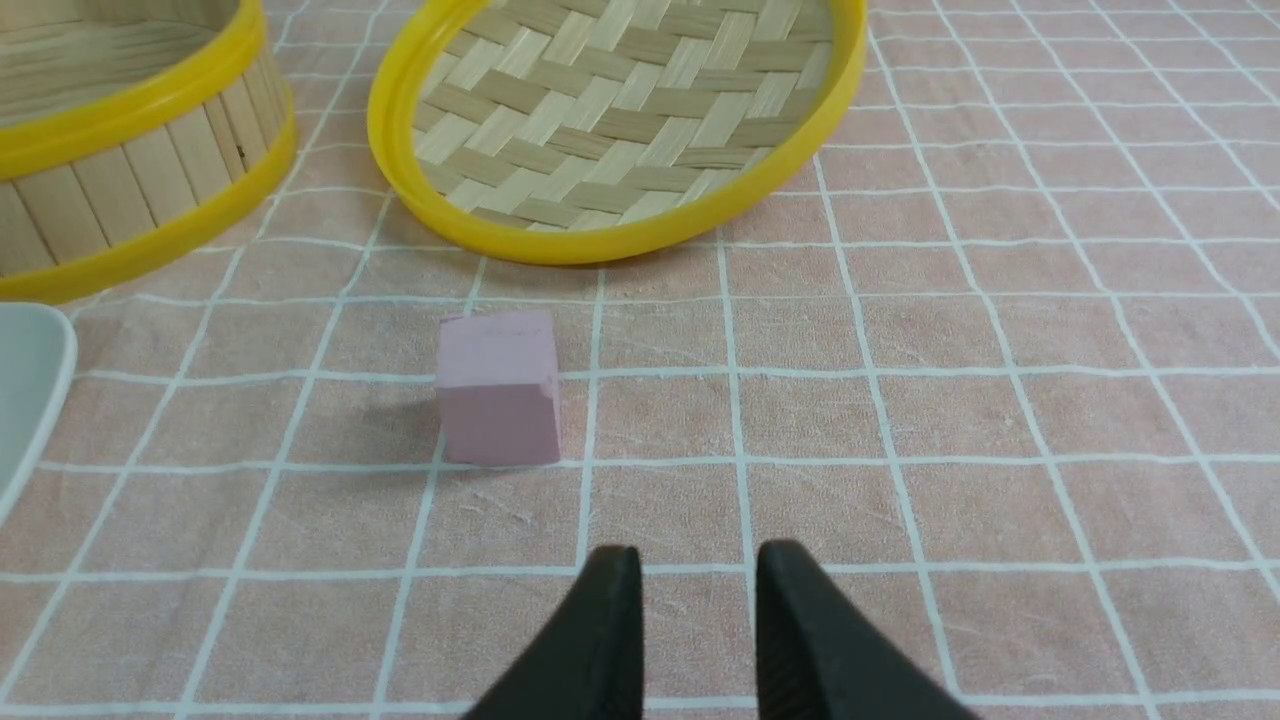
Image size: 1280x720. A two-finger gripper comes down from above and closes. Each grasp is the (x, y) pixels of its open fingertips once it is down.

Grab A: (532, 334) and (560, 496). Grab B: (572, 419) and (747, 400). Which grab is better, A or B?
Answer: A

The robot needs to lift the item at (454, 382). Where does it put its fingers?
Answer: [[415, 418], [592, 405]]

